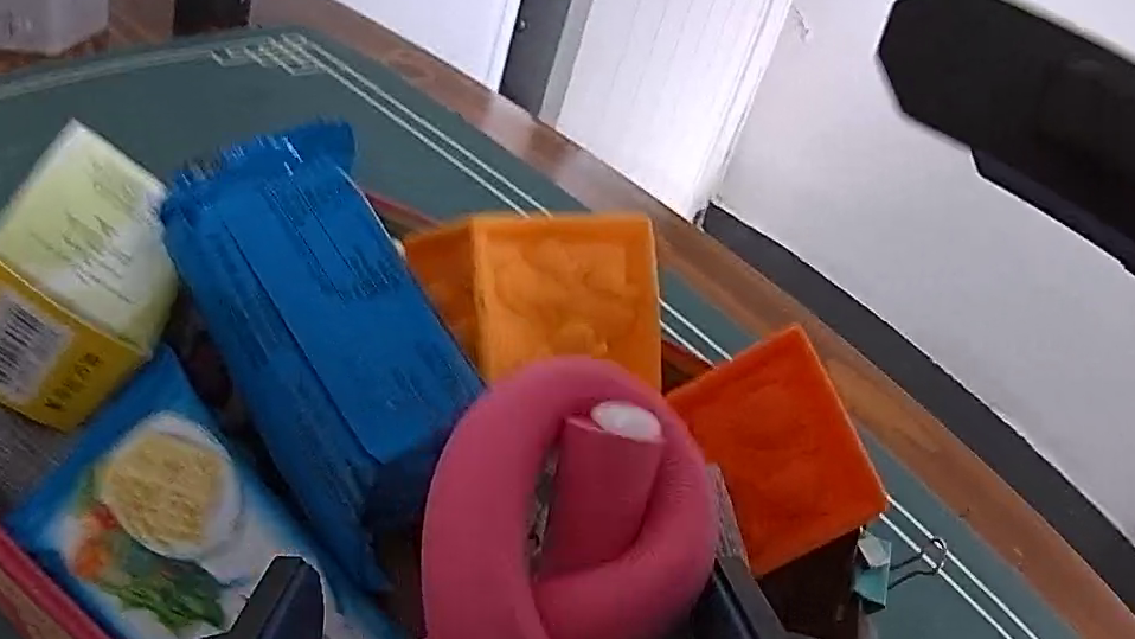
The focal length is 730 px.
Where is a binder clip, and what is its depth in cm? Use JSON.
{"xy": [874, 577], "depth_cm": 17.6}
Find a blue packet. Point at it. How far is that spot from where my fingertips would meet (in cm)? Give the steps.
Where the fingertips would meet: pixel (504, 567), depth ≈ 13.1 cm
Blue packet: pixel (320, 327), depth ≈ 14.8 cm
Forward = object depth - fingertip depth = 14.8 - 13.1 = 1.7 cm
Right of the fingertips ≈ -3.8 cm
Down from the fingertips ≈ -4.5 cm
Total distance = √(forward² + right² + down²) = √(1.7² + (-3.8)² + (-4.5)²) = 6.1 cm
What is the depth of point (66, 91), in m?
0.387
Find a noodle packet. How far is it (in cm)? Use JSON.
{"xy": [154, 505], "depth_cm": 12.8}
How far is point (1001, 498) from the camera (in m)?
0.325
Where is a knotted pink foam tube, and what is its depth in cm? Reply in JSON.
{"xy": [557, 564], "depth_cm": 11.1}
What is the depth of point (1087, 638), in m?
0.262
